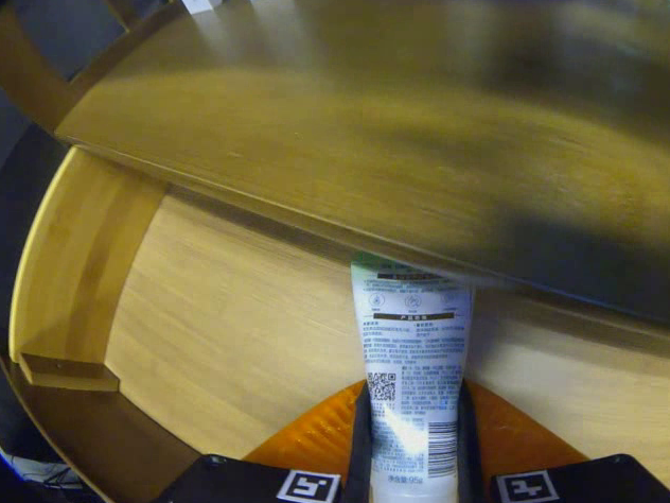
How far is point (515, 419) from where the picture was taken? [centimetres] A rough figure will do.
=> 9 centimetres
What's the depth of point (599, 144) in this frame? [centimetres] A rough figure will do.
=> 6 centimetres
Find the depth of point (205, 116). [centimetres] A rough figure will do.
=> 11 centimetres
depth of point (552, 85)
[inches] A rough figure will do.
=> 3 inches
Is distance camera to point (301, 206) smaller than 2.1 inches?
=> nope
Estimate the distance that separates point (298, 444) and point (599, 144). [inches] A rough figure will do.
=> 5 inches
